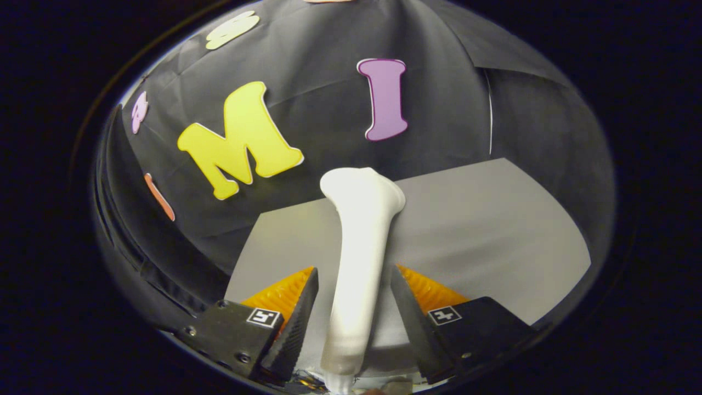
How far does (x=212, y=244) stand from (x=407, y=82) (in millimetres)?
1129

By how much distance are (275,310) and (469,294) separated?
0.582ft

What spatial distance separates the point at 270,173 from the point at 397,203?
0.410 metres

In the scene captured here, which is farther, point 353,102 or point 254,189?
point 254,189

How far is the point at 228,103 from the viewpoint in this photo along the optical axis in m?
0.308

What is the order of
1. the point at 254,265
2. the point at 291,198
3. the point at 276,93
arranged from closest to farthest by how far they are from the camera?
the point at 254,265
the point at 276,93
the point at 291,198

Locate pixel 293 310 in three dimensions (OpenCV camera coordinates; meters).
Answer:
(-0.035, 0.069, 0.081)

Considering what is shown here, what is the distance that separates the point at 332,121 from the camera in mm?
408

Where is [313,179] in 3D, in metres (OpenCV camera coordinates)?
(-0.124, -0.088, 0.523)

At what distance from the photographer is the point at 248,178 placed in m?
0.491

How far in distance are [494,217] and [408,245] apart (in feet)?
0.453

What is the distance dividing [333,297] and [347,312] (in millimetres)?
71

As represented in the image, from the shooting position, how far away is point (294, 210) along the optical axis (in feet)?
1.154

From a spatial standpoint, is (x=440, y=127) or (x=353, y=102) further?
(x=440, y=127)

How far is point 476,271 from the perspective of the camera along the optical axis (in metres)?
0.153

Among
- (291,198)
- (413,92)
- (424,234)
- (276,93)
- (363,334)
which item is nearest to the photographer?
(363,334)

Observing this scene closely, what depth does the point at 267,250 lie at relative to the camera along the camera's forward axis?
27.2 cm

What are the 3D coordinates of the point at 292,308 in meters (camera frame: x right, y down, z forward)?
(-0.036, 0.068, 0.083)

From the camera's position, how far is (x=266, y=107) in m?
0.352

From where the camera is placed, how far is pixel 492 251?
0.536 feet

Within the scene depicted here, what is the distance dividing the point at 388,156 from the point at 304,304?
1.572ft

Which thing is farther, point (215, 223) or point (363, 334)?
point (215, 223)

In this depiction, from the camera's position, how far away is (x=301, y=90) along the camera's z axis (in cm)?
33.5
